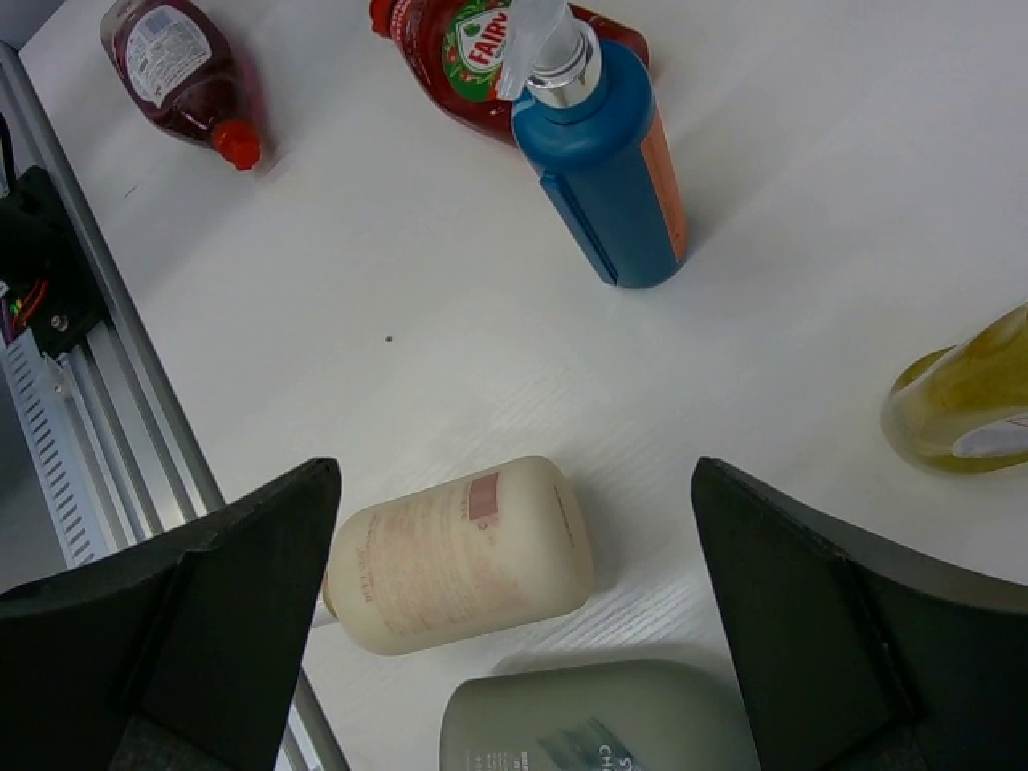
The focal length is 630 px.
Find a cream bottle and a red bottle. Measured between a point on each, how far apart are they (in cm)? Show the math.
Cream bottle: pixel (484, 553), depth ≈ 27.4 cm
Red bottle: pixel (172, 60), depth ≈ 47.9 cm
Offset across the image ≈ 41.2 cm
Depth offset = 47.9 - 27.4 = 20.5 cm
Total distance = √(offset across the image² + depth offset²) = √(41.2² + 20.5²) = 46.0 cm
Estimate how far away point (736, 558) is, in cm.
12.2
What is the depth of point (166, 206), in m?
0.516
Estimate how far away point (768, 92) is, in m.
0.354
